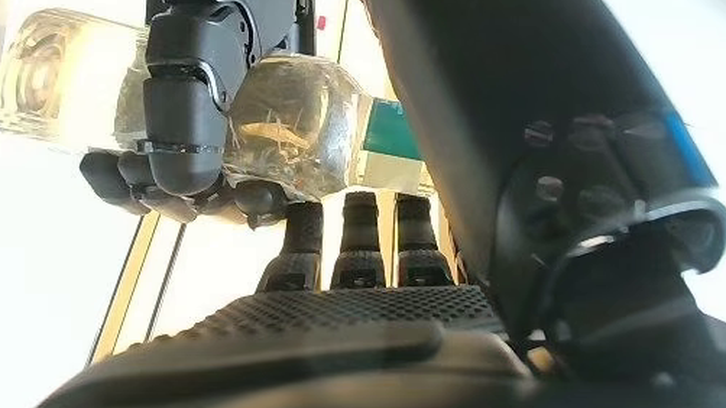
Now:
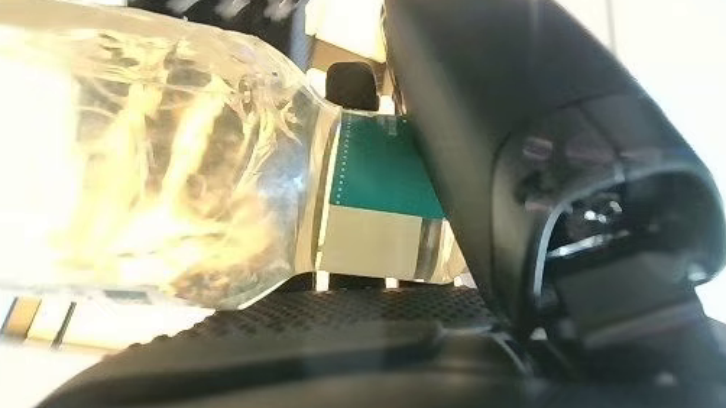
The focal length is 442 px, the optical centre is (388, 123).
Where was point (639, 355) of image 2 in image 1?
on the gripper
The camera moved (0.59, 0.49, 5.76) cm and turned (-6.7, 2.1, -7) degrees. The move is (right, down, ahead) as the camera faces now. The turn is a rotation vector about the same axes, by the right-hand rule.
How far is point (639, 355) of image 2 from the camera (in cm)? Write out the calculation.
In image 1: it moves with the camera, so can't triangulate
Depth ≈ 4.7 cm
